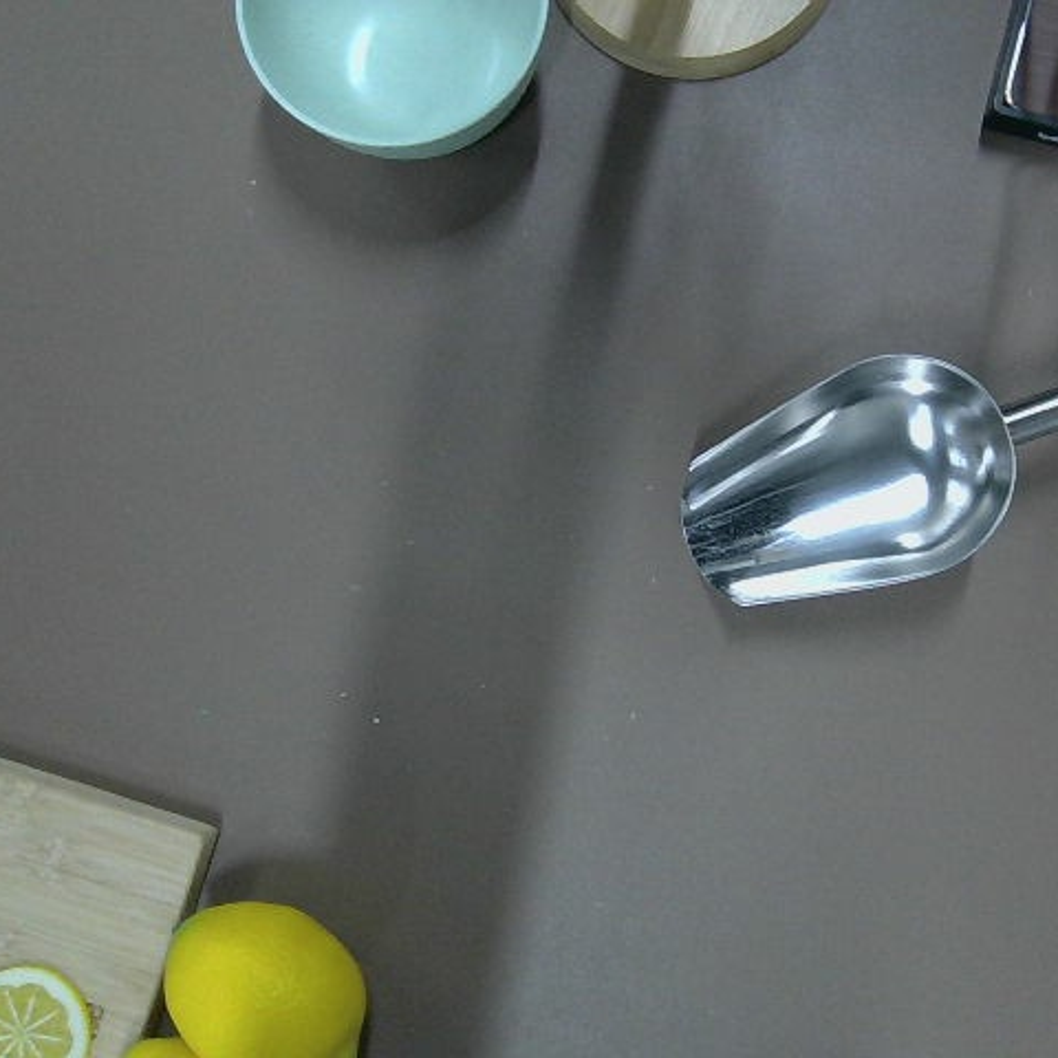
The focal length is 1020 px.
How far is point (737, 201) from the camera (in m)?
0.488
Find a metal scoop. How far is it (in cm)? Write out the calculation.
Location: (871, 483)
Endpoints: (908, 356), (993, 527)
Size in the image = sqrt((993 - 908)^2 + (527 - 356)^2) = 191 px
True size ≈ 8.3 cm
Depth = focal length * true size / size in the image = 1020 * 8.3 / 191 = 44.3 cm
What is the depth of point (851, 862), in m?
0.465
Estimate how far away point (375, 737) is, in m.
0.468
